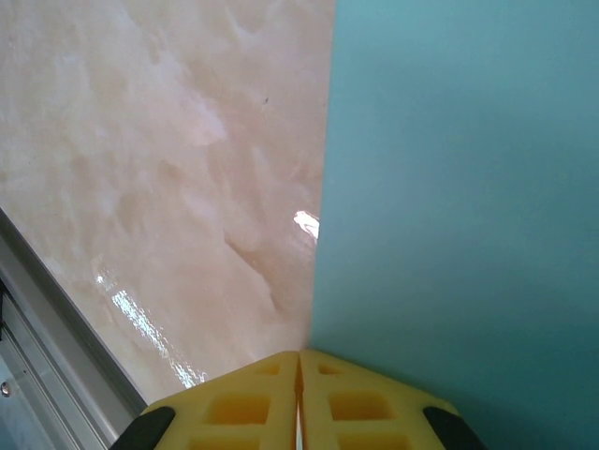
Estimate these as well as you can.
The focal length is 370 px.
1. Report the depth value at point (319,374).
7.6cm.
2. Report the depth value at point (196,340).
11.7cm.
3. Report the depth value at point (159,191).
11.4cm.
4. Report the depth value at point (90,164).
13.5cm.
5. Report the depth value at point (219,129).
9.5cm.
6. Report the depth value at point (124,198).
12.6cm.
